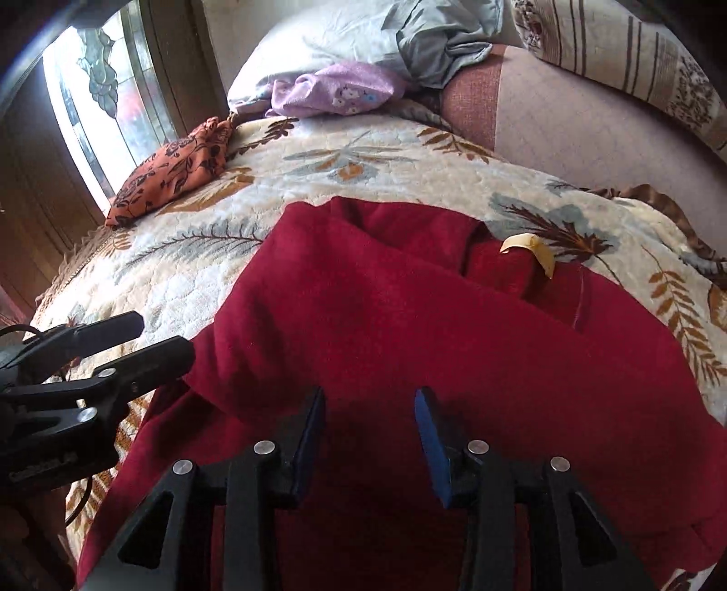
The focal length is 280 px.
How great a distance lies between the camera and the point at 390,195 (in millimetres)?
247

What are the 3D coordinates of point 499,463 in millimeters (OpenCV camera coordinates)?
(37, 39, 65)

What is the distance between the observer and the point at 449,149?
310mm

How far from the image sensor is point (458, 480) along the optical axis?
2.57 inches

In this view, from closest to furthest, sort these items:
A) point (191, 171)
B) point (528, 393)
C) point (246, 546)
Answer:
point (246, 546)
point (528, 393)
point (191, 171)

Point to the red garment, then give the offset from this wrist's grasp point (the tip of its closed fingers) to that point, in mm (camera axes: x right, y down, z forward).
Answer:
[409,328], offset (22, -34, 19)

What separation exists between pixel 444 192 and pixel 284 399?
24.0cm

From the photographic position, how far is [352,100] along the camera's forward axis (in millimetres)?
320

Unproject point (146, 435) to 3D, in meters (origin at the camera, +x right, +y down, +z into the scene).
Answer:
(-0.132, 0.067, 0.121)

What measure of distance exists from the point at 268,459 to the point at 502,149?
1.476ft

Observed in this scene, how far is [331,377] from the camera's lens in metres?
0.138

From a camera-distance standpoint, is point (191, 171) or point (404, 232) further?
point (191, 171)

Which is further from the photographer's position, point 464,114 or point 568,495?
point 464,114

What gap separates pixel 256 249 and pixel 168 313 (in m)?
0.094

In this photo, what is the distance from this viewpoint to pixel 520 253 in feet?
0.537

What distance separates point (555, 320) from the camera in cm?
14.1

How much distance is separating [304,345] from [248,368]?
3.2 cm

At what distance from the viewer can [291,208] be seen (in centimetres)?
20.0
